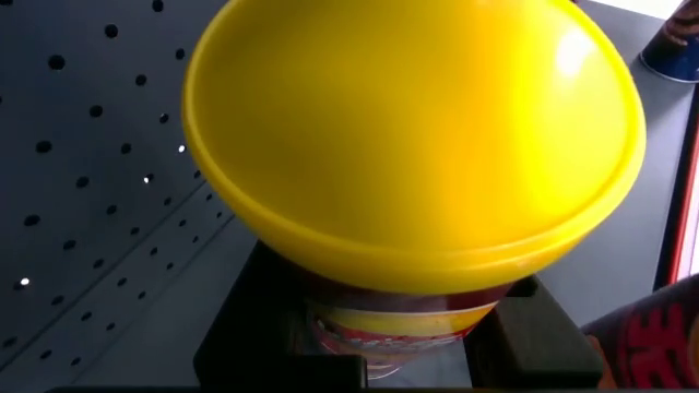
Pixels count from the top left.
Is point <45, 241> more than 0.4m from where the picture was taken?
No
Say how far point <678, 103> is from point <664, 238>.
They're about 0.177m apart.
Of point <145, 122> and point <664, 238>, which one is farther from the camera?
The more distant is point <664, 238>.
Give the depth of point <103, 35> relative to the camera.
Depth: 0.166m.
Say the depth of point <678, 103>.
That's 0.357m.
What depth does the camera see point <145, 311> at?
About 0.254m from the camera.
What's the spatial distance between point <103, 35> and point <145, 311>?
roughly 0.182m
